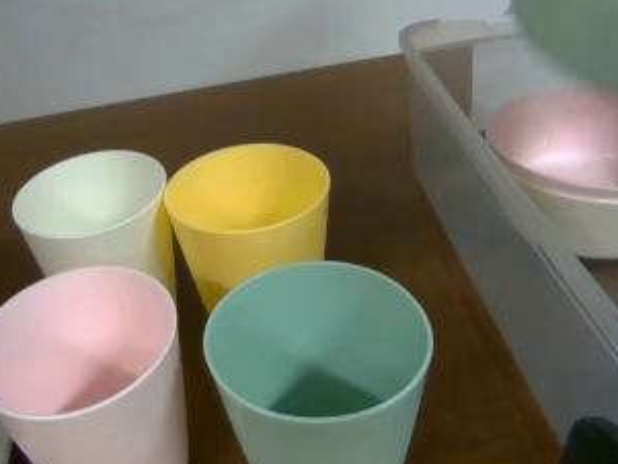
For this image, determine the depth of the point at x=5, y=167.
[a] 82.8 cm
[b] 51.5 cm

[b] 51.5 cm

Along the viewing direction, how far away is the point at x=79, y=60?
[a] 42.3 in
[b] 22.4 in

[b] 22.4 in

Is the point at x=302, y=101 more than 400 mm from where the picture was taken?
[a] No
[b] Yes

[b] Yes

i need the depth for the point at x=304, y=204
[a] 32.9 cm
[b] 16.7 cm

[a] 32.9 cm

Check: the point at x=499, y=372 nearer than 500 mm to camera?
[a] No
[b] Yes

[b] Yes

